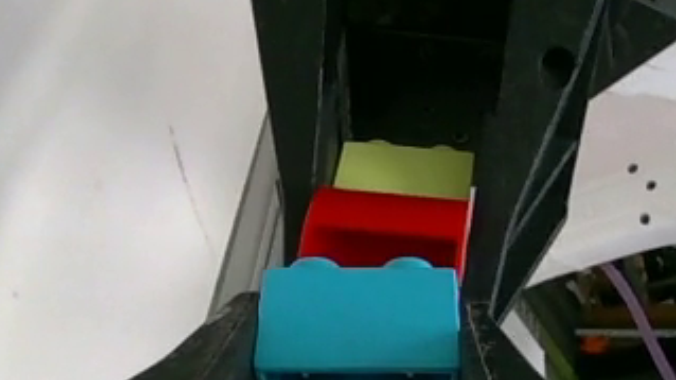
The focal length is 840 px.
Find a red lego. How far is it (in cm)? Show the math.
Pixel: (354, 228)
Opposite edges: (306, 224), (466, 239)
Span in pixels = √((466 − 306)² + (239 − 224)²) = 161 px
True span ≈ 3.4 cm
Depth = focal length × true span / span in pixels = 840 × 3.4 / 161 = 17.7 cm
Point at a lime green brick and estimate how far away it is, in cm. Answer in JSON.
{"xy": [378, 166], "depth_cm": 19.6}
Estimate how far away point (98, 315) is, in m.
0.491
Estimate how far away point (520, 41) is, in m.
0.176
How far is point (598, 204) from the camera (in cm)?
54.7
